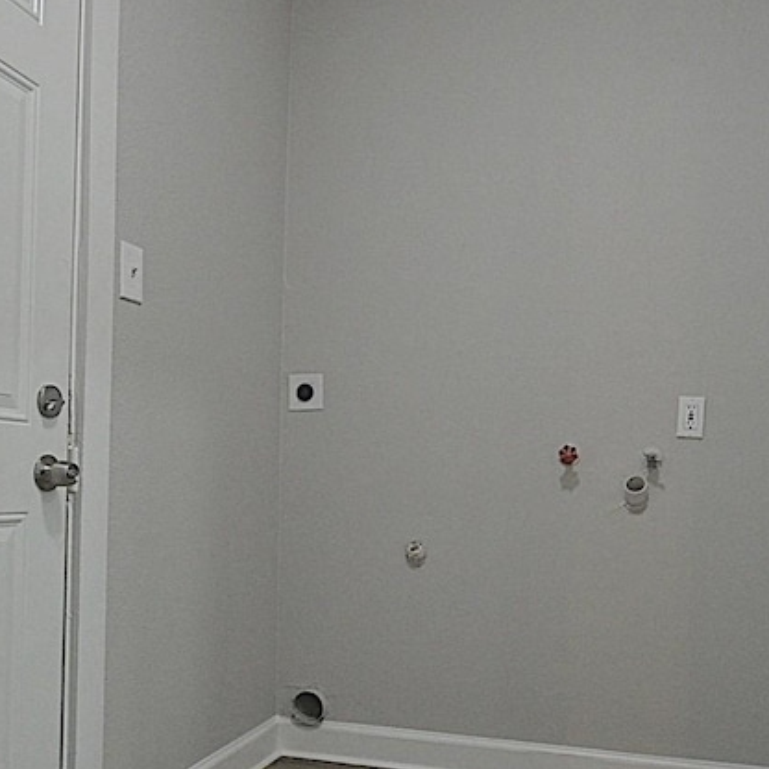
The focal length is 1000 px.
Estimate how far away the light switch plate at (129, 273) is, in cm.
224.2
